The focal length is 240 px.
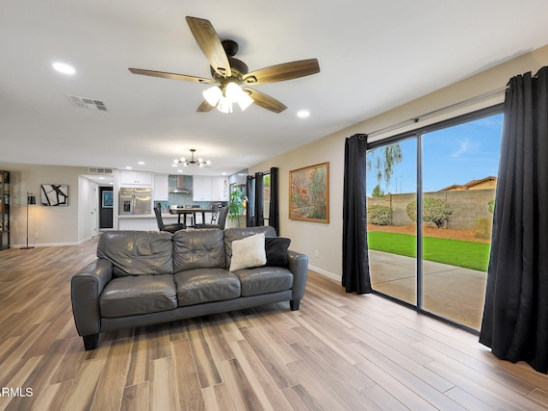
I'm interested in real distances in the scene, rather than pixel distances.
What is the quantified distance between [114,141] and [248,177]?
359 cm

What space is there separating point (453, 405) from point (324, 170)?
11.2ft

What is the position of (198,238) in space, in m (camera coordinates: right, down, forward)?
(-0.95, 0.41, 3.05)

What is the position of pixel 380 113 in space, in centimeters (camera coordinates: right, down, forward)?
(143, -124, 327)

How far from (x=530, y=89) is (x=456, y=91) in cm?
67

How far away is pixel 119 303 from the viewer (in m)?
2.08

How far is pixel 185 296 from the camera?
2.33 metres

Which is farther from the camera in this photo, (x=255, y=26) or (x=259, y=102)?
(x=259, y=102)

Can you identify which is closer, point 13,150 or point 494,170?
point 494,170

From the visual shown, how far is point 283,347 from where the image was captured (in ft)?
7.02

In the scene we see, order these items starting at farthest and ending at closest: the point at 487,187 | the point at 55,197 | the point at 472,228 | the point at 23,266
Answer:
1. the point at 55,197
2. the point at 23,266
3. the point at 472,228
4. the point at 487,187

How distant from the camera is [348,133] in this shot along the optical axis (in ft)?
12.6

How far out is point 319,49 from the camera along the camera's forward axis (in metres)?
1.92

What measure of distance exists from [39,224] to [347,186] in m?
8.58

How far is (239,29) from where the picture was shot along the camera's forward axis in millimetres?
1689

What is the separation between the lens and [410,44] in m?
1.86

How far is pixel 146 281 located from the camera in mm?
2352

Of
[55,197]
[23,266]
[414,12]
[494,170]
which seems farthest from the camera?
[55,197]

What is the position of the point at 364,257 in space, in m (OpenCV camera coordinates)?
(1.26, 0.73, 3.41)

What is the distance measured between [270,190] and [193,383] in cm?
471

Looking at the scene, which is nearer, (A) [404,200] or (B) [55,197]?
(A) [404,200]

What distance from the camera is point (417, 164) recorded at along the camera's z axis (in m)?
2.93

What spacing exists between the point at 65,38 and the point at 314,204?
3.84m
